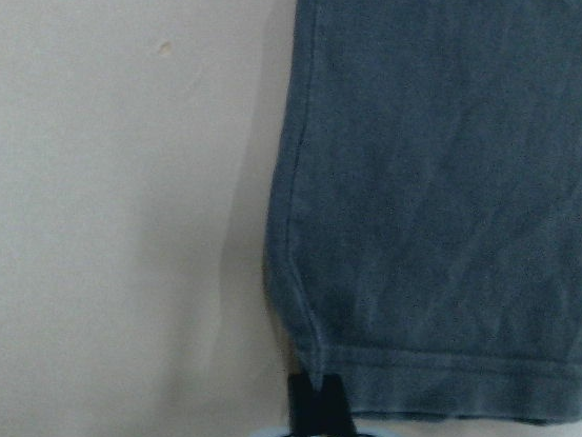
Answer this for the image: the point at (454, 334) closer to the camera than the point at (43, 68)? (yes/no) no
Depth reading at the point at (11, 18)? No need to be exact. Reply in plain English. 13 centimetres from the camera.
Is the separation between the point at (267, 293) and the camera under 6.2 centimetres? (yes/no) no
